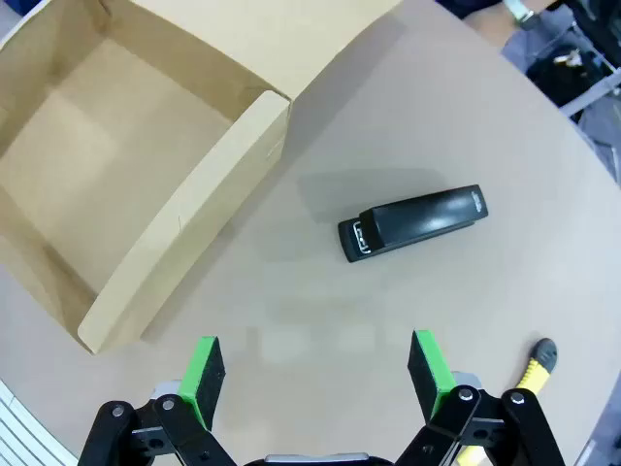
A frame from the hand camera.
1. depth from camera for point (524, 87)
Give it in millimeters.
About 331 mm
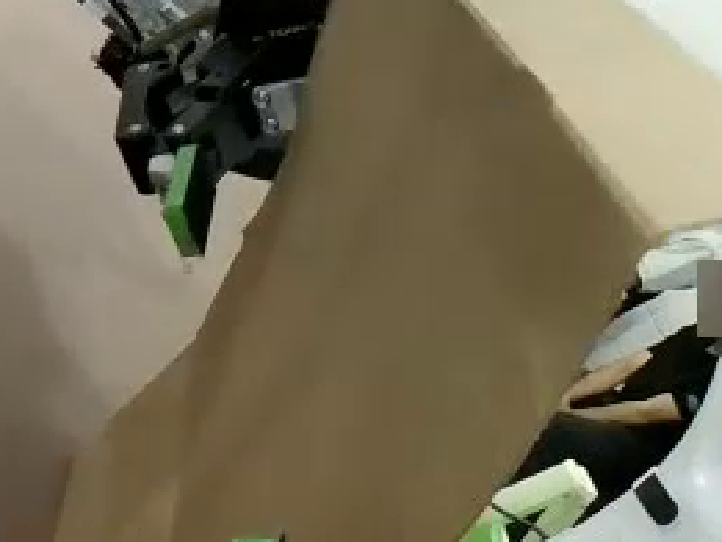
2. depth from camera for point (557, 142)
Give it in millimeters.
About 127 mm
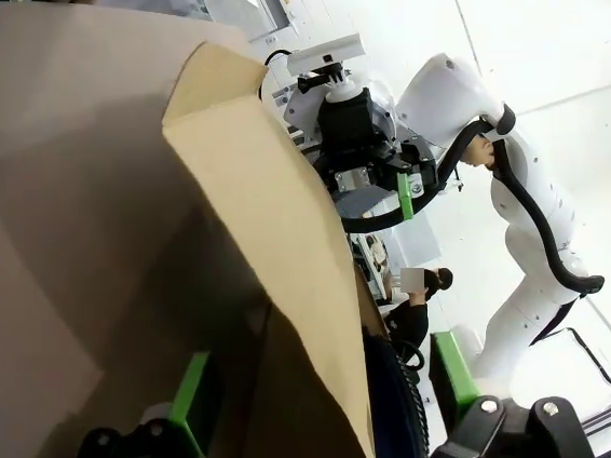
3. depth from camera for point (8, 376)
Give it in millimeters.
About 92 mm
